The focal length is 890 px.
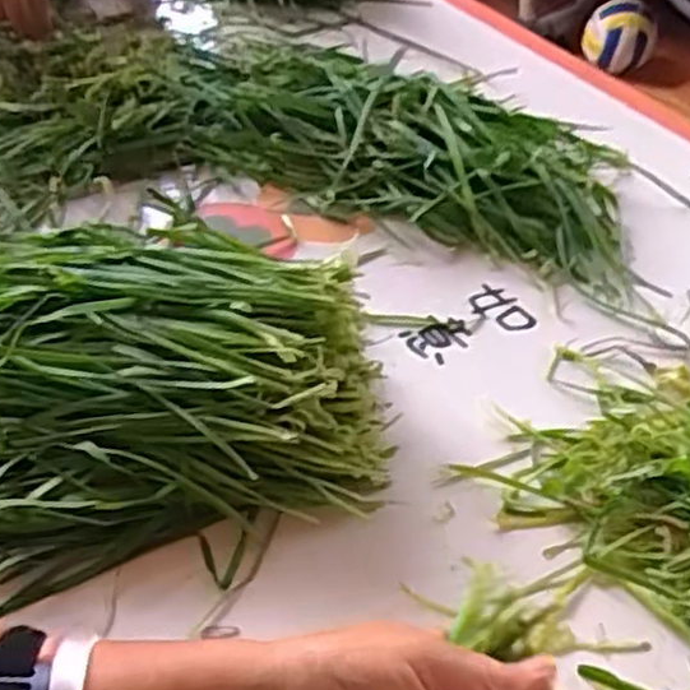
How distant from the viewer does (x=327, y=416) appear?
1.541 ft

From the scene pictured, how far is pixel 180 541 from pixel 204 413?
0.071 meters

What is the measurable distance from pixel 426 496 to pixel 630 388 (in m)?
0.174

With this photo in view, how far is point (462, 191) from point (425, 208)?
0.034 m

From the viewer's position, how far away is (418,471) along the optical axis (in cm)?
51.7

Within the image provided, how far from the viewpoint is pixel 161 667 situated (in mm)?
325

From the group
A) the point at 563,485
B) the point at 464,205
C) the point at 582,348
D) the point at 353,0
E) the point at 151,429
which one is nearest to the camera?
the point at 151,429

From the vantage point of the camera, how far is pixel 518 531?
0.498 metres

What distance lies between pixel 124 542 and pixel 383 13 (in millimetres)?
765

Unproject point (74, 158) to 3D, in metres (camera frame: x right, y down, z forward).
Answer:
(-0.207, -0.141, 0.691)

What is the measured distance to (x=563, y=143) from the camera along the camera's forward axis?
78.1 cm

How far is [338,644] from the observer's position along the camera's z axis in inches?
13.07

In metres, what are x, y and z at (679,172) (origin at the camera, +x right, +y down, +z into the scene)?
(0.295, -0.149, 0.826)

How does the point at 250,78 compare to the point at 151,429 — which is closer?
the point at 151,429

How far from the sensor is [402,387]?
0.563 m

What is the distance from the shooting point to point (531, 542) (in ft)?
1.618

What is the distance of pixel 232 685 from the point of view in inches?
12.57

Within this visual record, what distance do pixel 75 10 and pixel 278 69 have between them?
241 mm

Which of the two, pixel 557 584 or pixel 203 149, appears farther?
pixel 203 149

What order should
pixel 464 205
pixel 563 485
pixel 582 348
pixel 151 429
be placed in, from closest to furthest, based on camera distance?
1. pixel 151 429
2. pixel 563 485
3. pixel 582 348
4. pixel 464 205

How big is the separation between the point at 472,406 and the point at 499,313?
10.4cm

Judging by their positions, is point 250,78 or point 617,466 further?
point 250,78

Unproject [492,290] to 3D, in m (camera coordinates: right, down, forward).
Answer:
(0.107, -0.038, 0.662)
